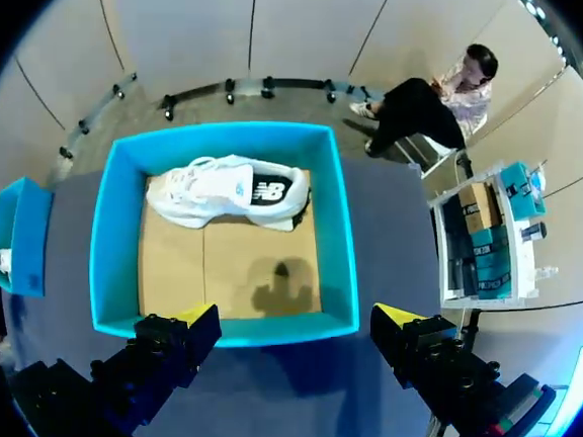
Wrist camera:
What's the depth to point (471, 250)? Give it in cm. Approx. 95.8 centimeters
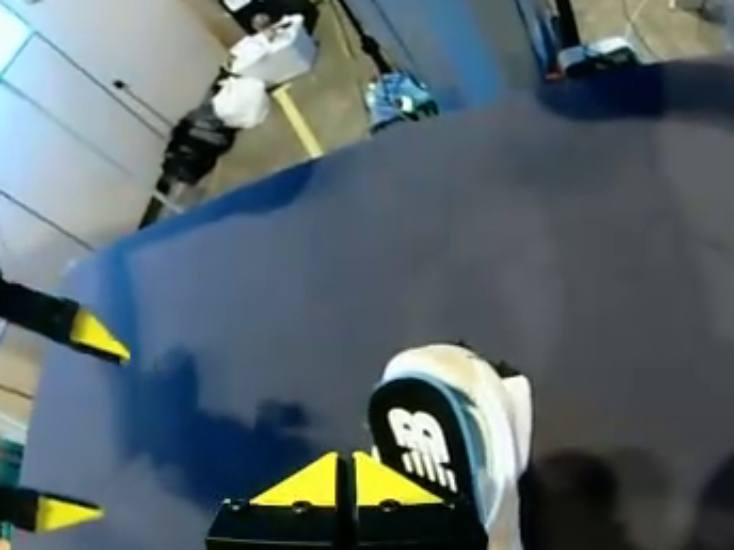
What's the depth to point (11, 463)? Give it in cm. Approx. 133.9 centimeters
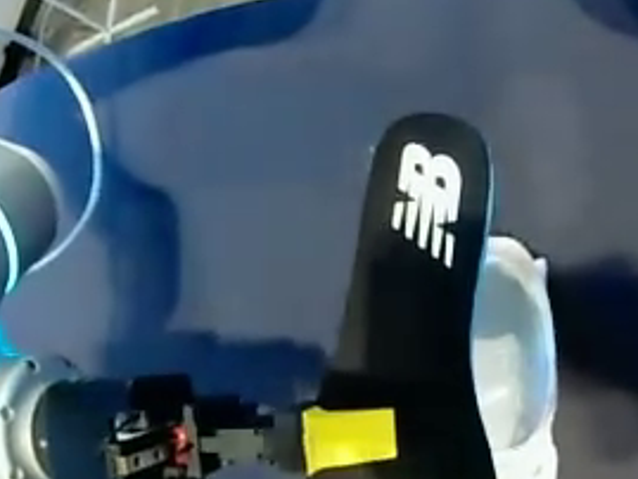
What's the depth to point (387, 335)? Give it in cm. Approx. 21.1 centimeters
